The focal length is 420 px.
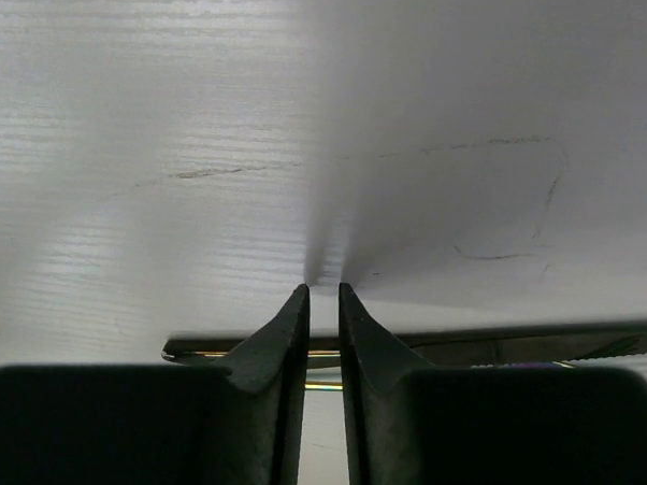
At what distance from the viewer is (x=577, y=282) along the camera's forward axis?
13.5cm

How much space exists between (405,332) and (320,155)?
0.082 m

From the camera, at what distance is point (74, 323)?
0.189 m

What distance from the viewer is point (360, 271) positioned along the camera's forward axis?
0.476 feet

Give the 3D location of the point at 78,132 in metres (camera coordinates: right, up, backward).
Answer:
(-0.072, 0.032, -0.122)

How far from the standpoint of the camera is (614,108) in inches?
3.86

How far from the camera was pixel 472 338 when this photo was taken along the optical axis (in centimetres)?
16.0

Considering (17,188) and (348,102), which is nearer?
(348,102)

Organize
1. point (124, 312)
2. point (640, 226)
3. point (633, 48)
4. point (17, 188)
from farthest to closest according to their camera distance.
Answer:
point (124, 312), point (17, 188), point (640, 226), point (633, 48)

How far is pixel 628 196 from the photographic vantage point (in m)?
0.113

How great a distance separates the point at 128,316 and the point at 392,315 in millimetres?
112

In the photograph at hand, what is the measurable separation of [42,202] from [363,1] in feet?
0.405

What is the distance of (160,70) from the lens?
0.107 metres

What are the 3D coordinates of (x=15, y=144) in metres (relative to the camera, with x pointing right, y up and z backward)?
(-0.095, 0.030, -0.128)

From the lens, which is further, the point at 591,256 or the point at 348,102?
the point at 591,256

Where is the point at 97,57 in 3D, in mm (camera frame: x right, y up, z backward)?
(-58, 47, -107)

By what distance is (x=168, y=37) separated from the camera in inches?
3.98

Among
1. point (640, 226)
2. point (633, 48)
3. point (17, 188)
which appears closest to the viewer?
point (633, 48)

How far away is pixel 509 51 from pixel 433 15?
19mm

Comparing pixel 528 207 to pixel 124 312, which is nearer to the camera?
pixel 528 207

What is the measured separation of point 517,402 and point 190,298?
150 millimetres

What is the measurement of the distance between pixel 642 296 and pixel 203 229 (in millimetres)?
147

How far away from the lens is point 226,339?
7.12 inches
